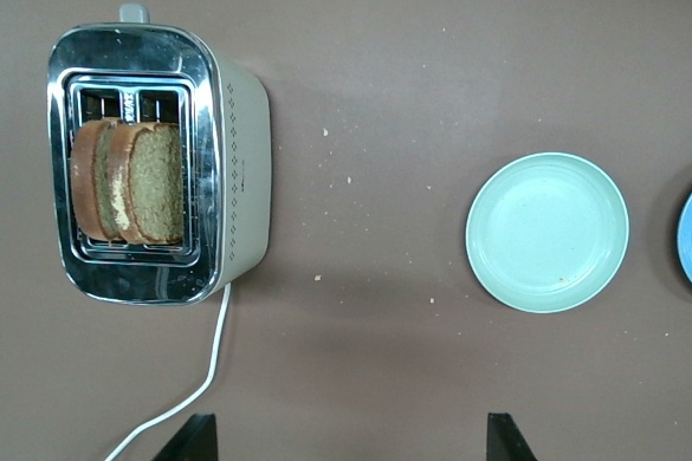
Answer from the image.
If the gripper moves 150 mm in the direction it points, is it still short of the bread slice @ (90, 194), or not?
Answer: yes
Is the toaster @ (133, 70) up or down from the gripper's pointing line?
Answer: up
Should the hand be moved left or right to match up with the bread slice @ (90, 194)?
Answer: left
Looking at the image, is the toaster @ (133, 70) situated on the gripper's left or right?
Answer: left
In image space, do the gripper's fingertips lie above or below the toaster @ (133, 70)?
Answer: below
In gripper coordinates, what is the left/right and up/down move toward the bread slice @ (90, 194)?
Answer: 0.227 m to the left, 0.089 m up
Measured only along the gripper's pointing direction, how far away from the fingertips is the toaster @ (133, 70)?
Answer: about 0.236 m
